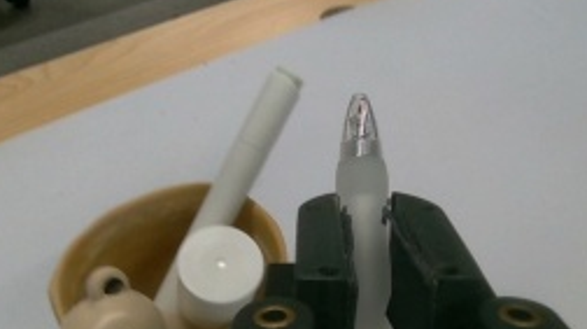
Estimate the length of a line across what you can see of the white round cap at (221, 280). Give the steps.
True span: about 2.9 cm
Opposite edges: (221, 227), (221, 325)
Span in pixels = 325 - 227 = 98 px
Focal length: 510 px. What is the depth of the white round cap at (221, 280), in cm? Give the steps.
Depth = focal length * true span / span in pixels = 510 * 2.9 / 98 = 15.1 cm
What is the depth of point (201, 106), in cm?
33.3
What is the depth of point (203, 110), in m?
0.330
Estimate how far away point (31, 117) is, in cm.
35.1
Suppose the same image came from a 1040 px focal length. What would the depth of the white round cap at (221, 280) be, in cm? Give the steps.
Depth = focal length * true span / span in pixels = 1040 * 2.9 / 98 = 30.8 cm
